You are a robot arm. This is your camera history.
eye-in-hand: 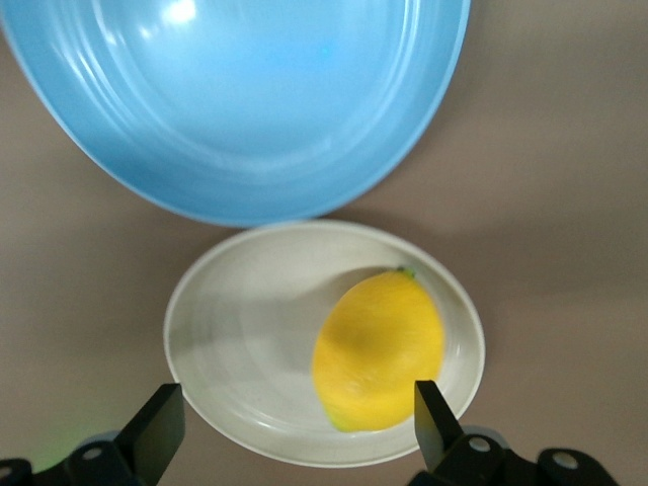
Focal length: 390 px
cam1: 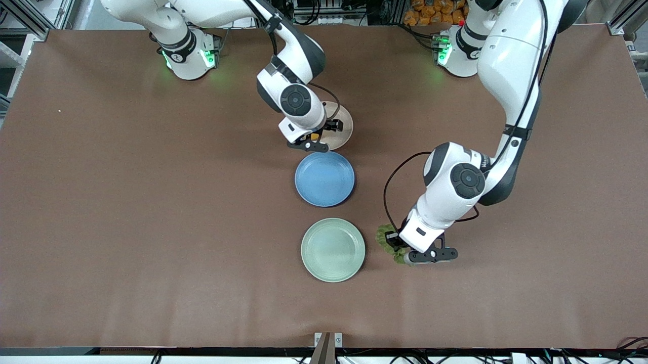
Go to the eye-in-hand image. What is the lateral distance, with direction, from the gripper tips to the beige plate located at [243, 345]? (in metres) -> Looks like 0.043 meters to the left.
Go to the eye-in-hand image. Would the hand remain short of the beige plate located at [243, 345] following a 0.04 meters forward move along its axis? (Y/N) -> Y
